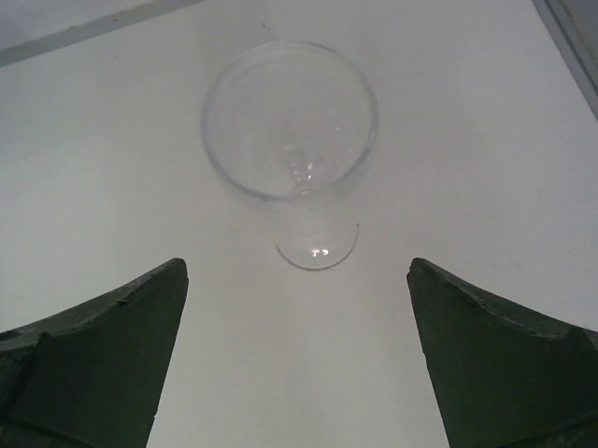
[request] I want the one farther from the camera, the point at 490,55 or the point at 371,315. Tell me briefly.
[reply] Looks like the point at 490,55.
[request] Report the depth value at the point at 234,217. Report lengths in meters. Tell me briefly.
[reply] Close to 0.306 m.
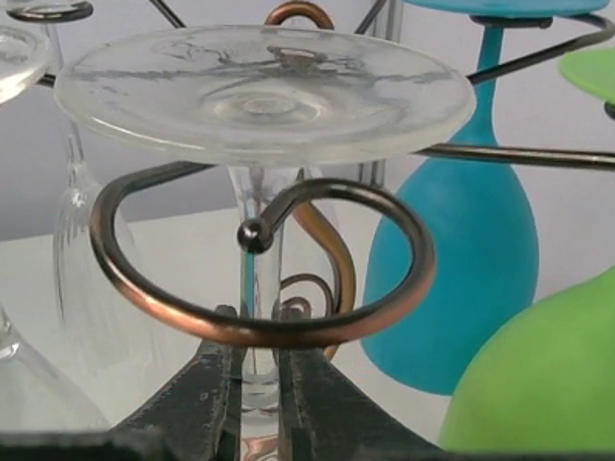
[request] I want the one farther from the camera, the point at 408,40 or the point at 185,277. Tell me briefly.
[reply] Looks like the point at 408,40.
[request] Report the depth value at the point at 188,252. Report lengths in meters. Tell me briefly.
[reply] Close to 0.713 m.
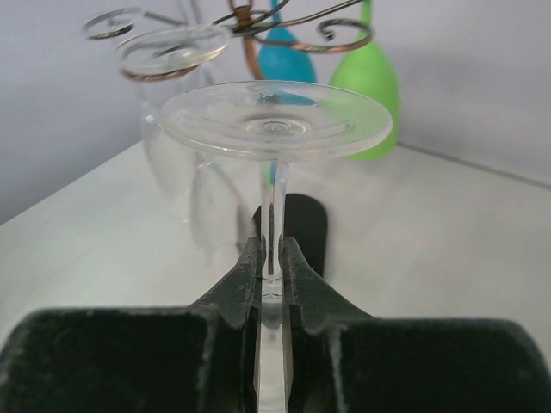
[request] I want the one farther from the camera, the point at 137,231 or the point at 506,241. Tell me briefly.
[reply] Looks like the point at 137,231.
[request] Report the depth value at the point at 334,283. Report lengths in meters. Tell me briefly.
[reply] Close to 0.456 m.
